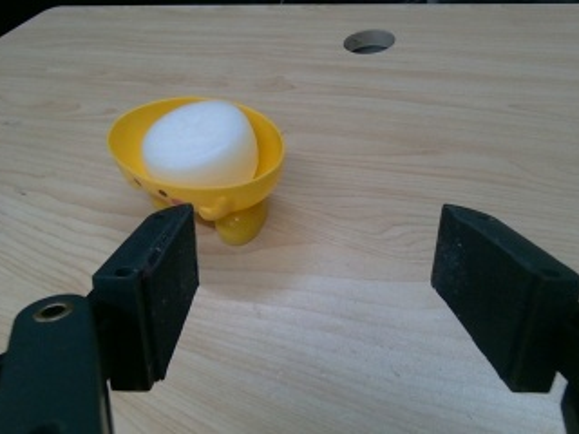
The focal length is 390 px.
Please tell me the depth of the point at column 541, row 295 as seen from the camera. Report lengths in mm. roughly 69mm
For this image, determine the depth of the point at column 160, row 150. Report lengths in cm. roughly 21.7cm
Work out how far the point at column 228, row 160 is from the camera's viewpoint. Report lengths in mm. roughly 214mm
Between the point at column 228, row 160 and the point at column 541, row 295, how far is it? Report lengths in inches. roughly 6.7in
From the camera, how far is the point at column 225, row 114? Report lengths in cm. roughly 22.8cm
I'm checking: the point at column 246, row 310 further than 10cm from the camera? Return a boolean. true
